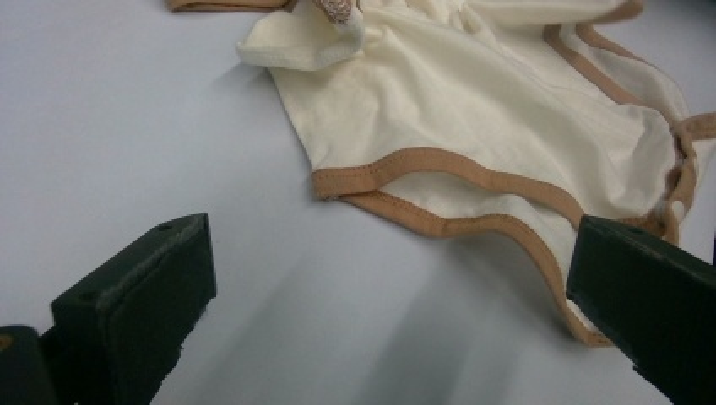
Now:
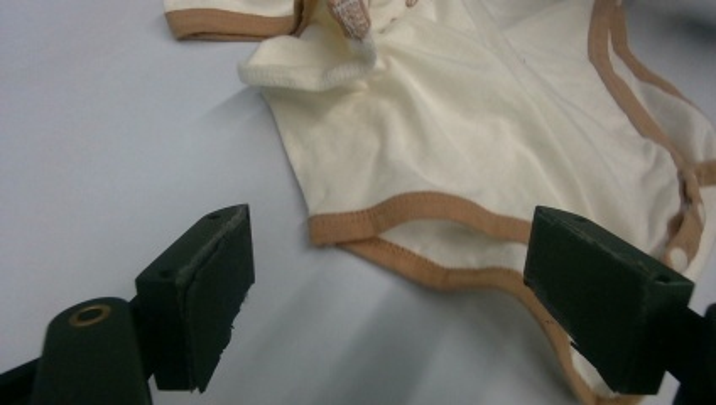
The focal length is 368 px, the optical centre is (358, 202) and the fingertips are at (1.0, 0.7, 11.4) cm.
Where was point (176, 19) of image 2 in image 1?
out of view
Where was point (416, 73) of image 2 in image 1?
[411, 41]
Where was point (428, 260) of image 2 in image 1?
[427, 212]
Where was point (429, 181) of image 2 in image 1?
[428, 138]
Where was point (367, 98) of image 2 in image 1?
[364, 65]
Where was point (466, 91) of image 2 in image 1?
[459, 60]
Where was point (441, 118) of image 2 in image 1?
[437, 82]
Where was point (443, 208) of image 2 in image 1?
[441, 162]
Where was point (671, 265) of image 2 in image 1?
[673, 215]
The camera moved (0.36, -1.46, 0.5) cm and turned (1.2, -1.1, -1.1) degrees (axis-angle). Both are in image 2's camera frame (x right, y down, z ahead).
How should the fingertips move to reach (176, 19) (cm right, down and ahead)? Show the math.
In image 1: out of view, so can't triangulate
Estimated depth ≈ 18.3 cm
Right of the camera = (x - centre x) × depth / focal length = (176 - 358) × 18.3 / 368 = -9.1 cm
Down from the camera = (y - centre y) × depth / focal length = (19 - 202) × 18.3 / 368 = -9.1 cm
Offset = (right, down, depth) - fingertips = (-9.1, -9.1, 18.3) - (1.0, 0.7, 11.4) = (-10.1, -9.8, 6.9) cm
Is that point where the fingertips would close? no
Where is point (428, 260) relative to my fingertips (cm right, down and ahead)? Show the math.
In image 1: (427, 212)
Lens distortion: small
Corrected for the turn = (427, 212) rotated by (-1.2, 1.1, 1.1) degrees = (434, 221)
Shift in y = 221 - 260 = -39 px
Pixels from centre = 221 - 202 = 19 px
Depth = (focal length × move down - pixels from centre × move ahead) / shift = (368 × (-1.46) - 19 × 0.5) / (-39) = (-537.28 - 9.5) / (-39) = -546.78 / (-39) = 14.0 cm
Right of the camera = (x - centre x) × depth / focal length = (428 - 358) × 14.0 / 368 = 2.7 cm
Down from the camera = (y - centre y) × depth / focal length = (260 - 202) × 14.0 / 368 = 2.2 cm
Offset = (right, down, depth) - fingertips = (2.7, 2.2, 14.0) - (1.0, 0.7, 11.4) = (1.7, 1.5, 2.6) cm
Is that point where the fingertips would close? no
